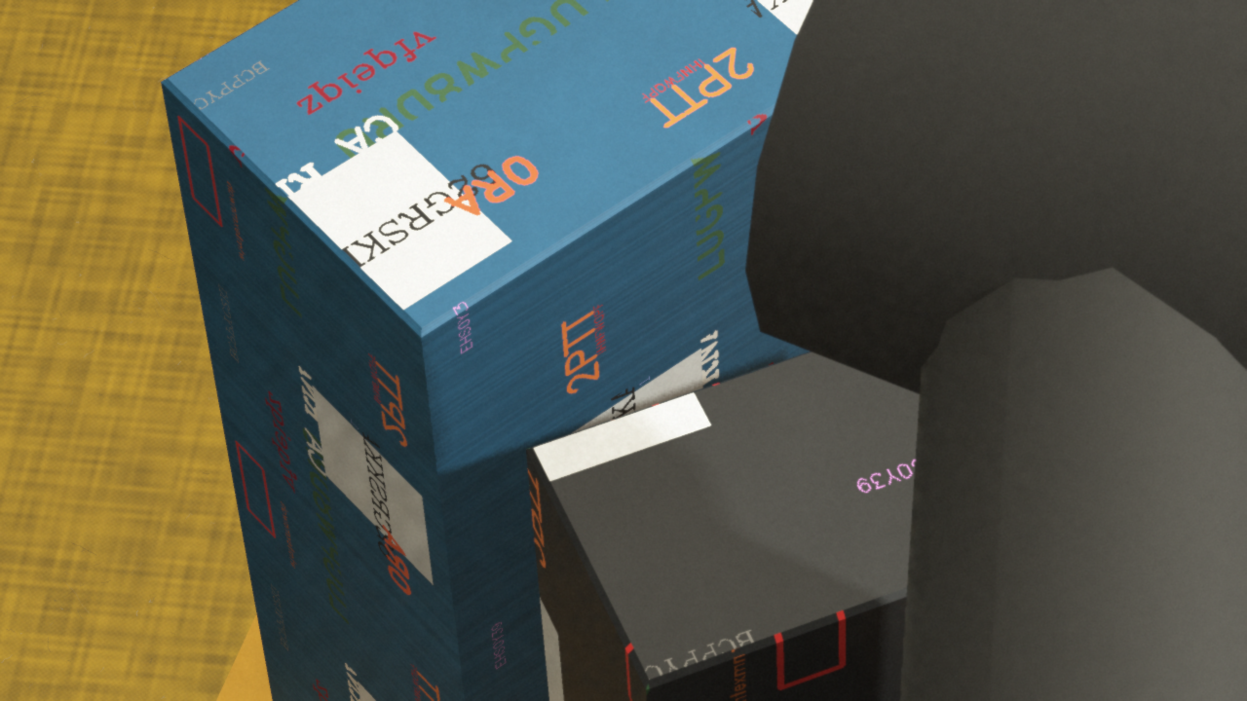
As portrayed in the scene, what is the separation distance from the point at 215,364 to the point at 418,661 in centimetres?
5.5

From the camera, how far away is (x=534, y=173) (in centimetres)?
62.1

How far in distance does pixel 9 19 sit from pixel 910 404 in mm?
1385

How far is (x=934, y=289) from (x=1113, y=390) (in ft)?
0.077

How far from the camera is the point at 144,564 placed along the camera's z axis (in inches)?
68.62

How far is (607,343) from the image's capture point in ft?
2.087

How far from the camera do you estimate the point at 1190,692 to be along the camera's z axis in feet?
1.327

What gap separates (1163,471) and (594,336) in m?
0.227

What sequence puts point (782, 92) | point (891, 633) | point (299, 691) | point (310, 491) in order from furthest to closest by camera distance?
point (299, 691) → point (310, 491) → point (891, 633) → point (782, 92)

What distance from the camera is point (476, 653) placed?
666 millimetres

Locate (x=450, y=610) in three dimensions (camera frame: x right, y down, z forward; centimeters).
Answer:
(-2.5, 3.8, 65.5)

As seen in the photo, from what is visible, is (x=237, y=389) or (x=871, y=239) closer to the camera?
(x=871, y=239)

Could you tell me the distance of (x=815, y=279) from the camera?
0.437m

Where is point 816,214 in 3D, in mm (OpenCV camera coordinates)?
(19, -13, 432)

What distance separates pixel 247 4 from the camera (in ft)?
6.328

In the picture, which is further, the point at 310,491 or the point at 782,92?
the point at 310,491

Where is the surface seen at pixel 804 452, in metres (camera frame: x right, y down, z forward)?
(0.024, 0.013, 0.582)

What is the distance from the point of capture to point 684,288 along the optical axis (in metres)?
0.640

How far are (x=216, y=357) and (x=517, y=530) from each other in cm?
6.1

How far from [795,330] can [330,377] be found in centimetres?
20.5

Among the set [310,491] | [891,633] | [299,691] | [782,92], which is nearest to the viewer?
[782,92]

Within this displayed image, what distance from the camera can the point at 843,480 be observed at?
1.899 feet

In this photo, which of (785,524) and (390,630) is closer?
(785,524)
